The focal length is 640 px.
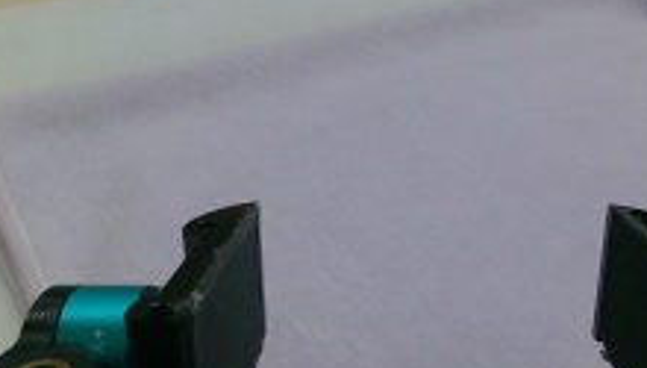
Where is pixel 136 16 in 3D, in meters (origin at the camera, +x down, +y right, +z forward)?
(-0.077, -0.086, 0.307)

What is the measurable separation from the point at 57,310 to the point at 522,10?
343 mm

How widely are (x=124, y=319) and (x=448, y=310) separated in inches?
5.83

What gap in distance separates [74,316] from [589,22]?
361 mm

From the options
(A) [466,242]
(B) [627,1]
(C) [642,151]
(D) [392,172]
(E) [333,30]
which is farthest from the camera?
(B) [627,1]

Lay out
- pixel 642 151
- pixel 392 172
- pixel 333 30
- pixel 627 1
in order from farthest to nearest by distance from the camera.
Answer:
pixel 627 1, pixel 333 30, pixel 642 151, pixel 392 172

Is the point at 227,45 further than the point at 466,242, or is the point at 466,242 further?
the point at 227,45

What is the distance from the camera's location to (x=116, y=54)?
0.28 m

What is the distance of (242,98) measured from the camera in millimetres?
273

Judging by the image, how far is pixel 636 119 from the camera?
0.30 meters

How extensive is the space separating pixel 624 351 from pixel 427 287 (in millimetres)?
122

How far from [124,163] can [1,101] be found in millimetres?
58

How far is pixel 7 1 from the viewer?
1.078ft

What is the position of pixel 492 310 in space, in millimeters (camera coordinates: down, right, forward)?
(42, 56, 207)

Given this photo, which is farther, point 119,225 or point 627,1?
point 627,1

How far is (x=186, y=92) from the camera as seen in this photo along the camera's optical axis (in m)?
0.27

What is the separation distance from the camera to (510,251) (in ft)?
0.75

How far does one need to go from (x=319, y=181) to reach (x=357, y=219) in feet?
0.07

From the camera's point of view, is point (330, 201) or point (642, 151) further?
point (642, 151)

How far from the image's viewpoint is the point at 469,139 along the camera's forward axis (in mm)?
272

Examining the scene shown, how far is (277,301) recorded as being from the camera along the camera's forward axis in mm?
200

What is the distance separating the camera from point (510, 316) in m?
0.21

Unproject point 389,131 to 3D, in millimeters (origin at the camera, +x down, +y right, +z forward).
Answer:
(-22, 28, 270)
